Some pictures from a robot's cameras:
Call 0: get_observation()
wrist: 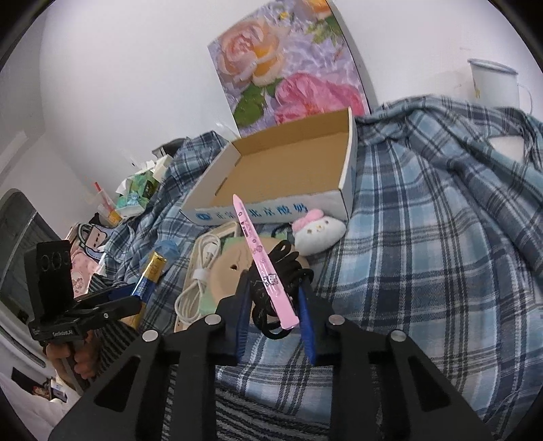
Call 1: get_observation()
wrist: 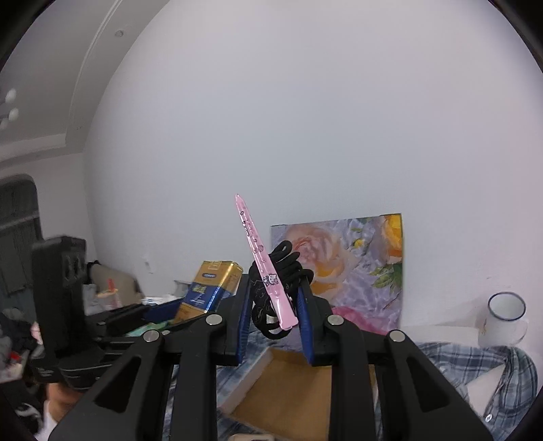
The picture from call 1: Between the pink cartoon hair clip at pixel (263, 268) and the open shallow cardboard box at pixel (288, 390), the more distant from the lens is the open shallow cardboard box.
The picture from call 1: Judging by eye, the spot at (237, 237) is 60 cm from the camera.
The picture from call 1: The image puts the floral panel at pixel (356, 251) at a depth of 38 cm.
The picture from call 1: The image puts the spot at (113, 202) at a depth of 115 cm.
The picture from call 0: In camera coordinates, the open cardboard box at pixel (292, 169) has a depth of 28 cm.
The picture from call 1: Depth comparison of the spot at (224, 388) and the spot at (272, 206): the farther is the spot at (272, 206).
